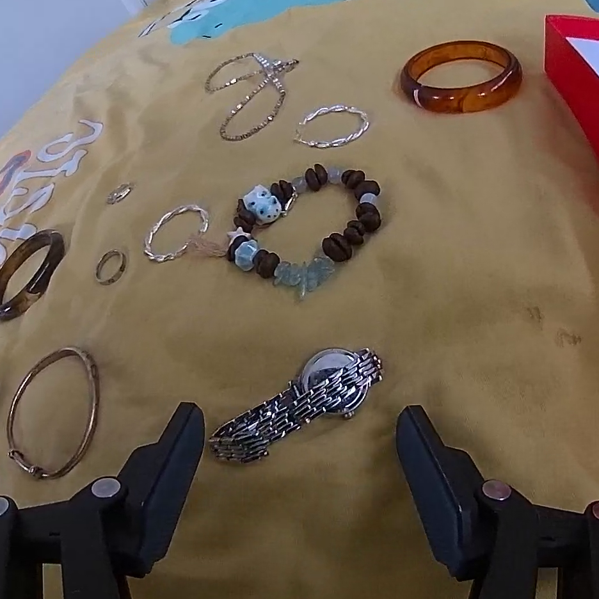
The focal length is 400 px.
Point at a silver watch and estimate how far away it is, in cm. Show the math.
Location: (300, 401)
Opposite edges: (232, 461), (375, 353)
Size in pixels = sqrt((375 - 232)^2 + (461 - 353)^2) = 179 px
True size ≈ 5.9 cm
Depth = focal length * true size / size in pixels = 400 * 5.9 / 179 = 13.2 cm
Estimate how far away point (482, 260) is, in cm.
13.0
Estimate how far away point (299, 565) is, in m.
0.10
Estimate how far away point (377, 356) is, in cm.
12.6
